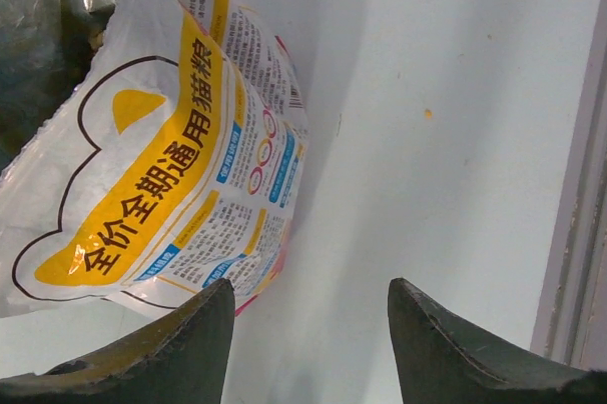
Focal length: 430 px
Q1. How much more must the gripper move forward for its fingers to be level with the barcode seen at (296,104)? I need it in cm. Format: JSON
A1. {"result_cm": 20.7}

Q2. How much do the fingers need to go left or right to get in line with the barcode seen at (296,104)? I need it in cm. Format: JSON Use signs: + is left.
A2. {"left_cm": 1.0}

